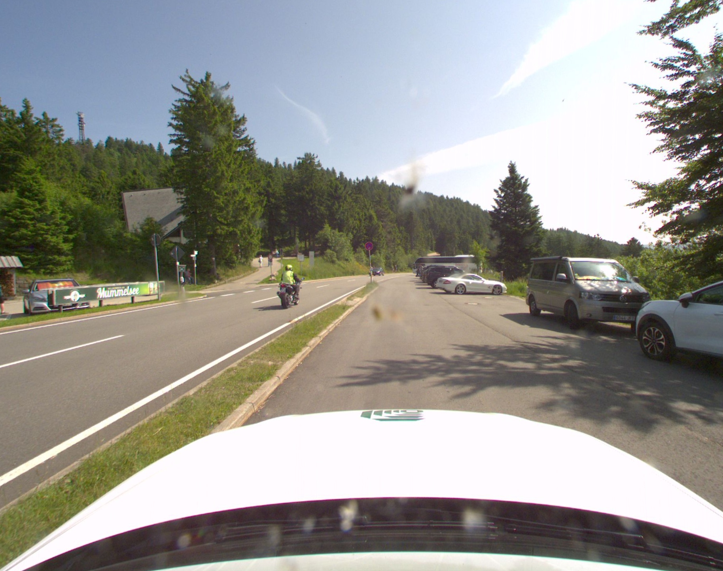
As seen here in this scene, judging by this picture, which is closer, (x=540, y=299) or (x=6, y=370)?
(x=6, y=370)

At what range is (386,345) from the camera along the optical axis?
7.70m

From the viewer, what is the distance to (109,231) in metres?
36.9

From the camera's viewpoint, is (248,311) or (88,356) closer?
(88,356)

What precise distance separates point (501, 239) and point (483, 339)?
3041 centimetres

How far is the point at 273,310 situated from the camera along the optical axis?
14.1 m

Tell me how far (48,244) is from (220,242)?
12.5 metres

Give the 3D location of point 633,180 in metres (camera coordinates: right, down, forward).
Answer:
(7.98, -3.01, 10.55)

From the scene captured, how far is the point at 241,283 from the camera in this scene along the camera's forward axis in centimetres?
3914

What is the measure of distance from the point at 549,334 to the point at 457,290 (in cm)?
1431

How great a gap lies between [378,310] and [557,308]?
6083mm

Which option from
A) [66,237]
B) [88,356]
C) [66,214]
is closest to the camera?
[88,356]

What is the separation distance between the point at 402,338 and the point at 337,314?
12.6ft

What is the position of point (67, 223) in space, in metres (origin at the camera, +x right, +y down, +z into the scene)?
(-25.26, -5.39, 34.78)

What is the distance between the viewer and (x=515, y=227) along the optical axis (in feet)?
111

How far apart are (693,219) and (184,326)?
1300 cm

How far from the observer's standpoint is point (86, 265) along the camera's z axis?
33.6 meters

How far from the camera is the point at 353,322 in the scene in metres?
11.0

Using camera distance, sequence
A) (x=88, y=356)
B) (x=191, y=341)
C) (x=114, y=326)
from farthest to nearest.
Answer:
(x=114, y=326)
(x=191, y=341)
(x=88, y=356)

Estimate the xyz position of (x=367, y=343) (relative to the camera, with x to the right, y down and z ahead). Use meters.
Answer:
(0.15, 1.15, 7.91)

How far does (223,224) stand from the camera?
3779cm

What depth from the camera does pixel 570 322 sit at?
32.3 feet

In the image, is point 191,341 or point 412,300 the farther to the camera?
point 412,300
